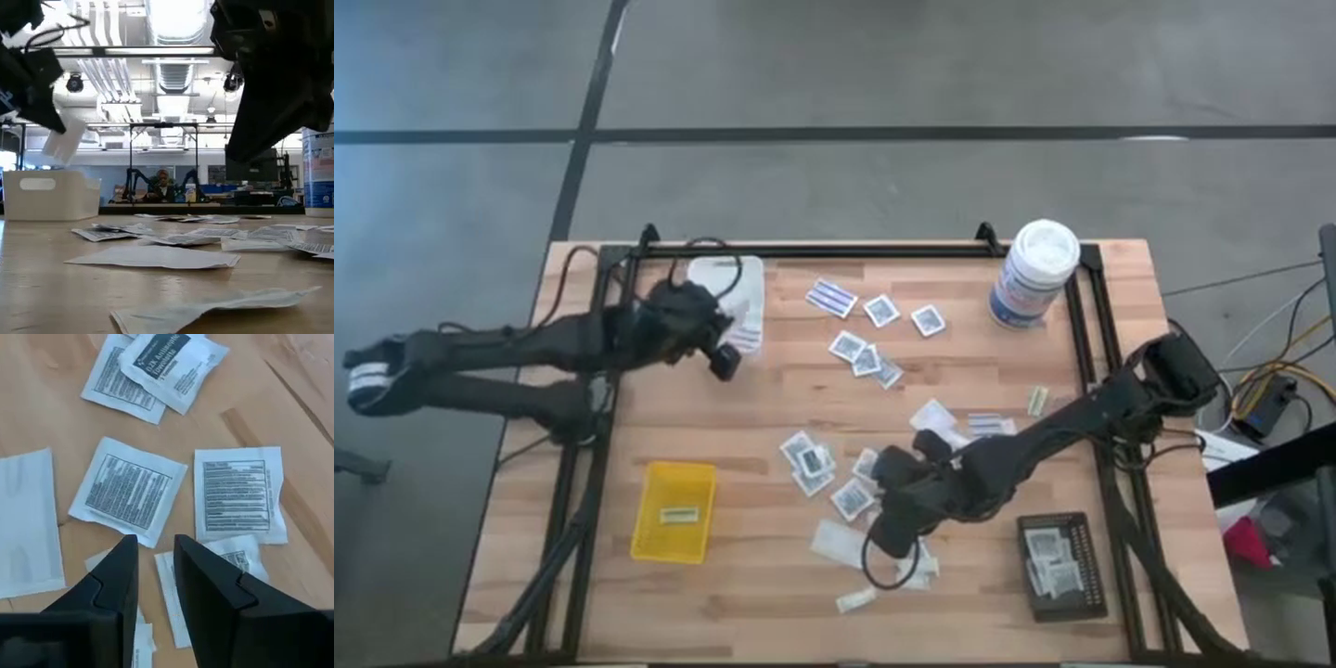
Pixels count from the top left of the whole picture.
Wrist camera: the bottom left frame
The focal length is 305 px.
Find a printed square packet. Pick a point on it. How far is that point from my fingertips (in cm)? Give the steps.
Where the fingertips would meet: pixel (163, 552), depth ≈ 10.9 cm
Printed square packet: pixel (134, 492), depth ≈ 18.0 cm
Ahead = object depth - fingertip depth = 18.0 - 10.9 = 7.1 cm
Right of the fingertips ≈ -1.1 cm
Down from the fingertips ≈ -2.4 cm
Straight-line distance = sqrt(ahead^2 + right^2 + down^2) = sqrt(7.1^2 + (-1.1)^2 + (-2.4)^2) = 7.6 cm
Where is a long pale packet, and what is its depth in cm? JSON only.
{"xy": [17, 523], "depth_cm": 18.8}
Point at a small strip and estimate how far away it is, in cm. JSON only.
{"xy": [165, 589], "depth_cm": 16.7}
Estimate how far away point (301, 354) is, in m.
0.187
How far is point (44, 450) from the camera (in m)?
0.196
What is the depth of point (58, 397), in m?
0.202
